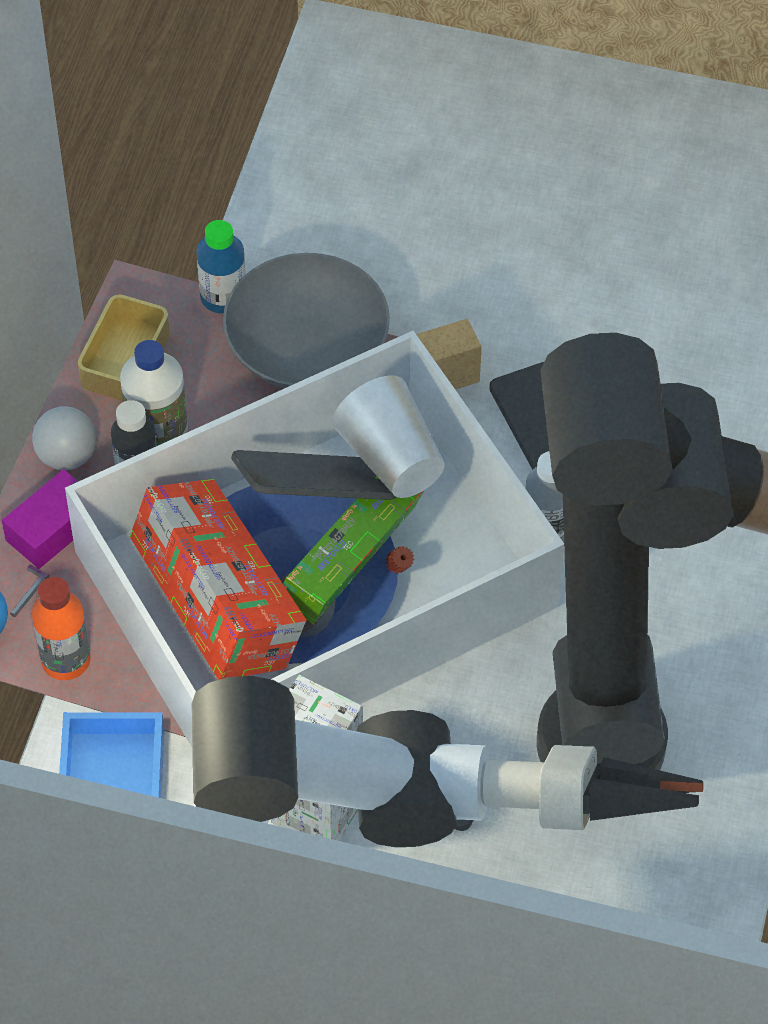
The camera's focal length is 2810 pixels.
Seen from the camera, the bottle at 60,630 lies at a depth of 2.7 m.
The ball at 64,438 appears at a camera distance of 2.9 m.
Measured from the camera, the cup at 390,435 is 2.8 m away.
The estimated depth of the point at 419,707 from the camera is 2.8 m.
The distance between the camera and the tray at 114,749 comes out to 2.8 m.
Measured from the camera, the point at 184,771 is 2.8 m away.
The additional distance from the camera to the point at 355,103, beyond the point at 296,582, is 0.5 m.
